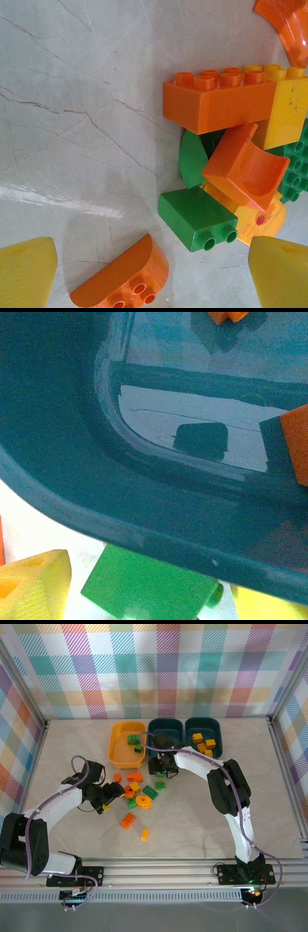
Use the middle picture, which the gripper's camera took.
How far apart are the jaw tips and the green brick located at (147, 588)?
0.3 inches.
